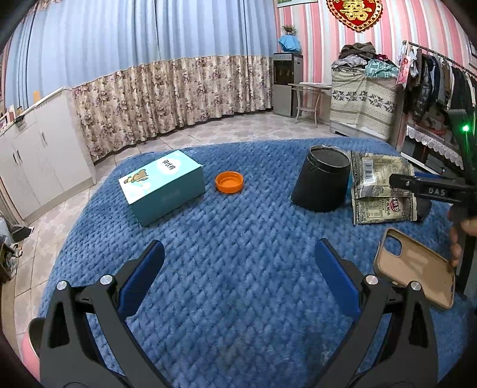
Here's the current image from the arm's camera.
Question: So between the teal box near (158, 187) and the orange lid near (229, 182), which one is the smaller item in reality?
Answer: orange lid

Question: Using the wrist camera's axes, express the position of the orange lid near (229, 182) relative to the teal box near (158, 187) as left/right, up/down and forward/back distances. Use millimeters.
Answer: right: 83, up: 8, forward: 65

